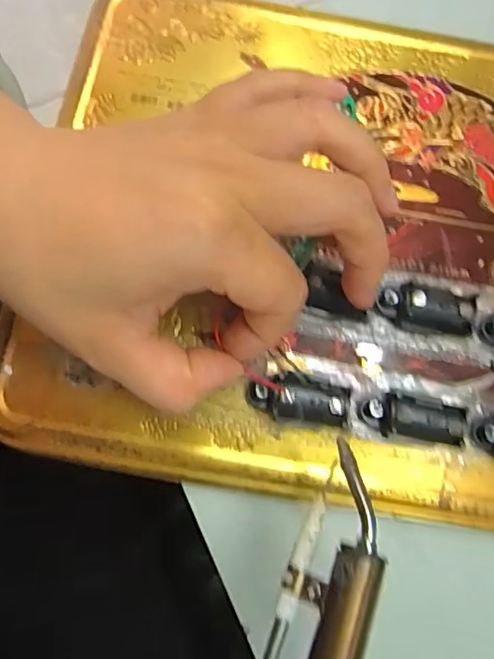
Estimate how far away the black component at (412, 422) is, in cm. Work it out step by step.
Edge pixels: (357, 409), (466, 426)
Real size ≈ 3.8 cm
Apparent size = √((466 − 357)² + (426 − 409)²) = 110 px
Focal length ≈ 560 px
Depth = focal length × real size / apparent size = 560 × 3.8 / 110 = 19.3 cm
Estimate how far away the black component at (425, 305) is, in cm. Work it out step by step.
Edge pixels: (377, 300), (474, 318)
Real size ≈ 3.6 cm
Apparent size = √((474 − 377)² + (318 − 300)²) = 99 px
Depth = focal length × real size / apparent size = 560 × 3.6 / 99 = 20.4 cm
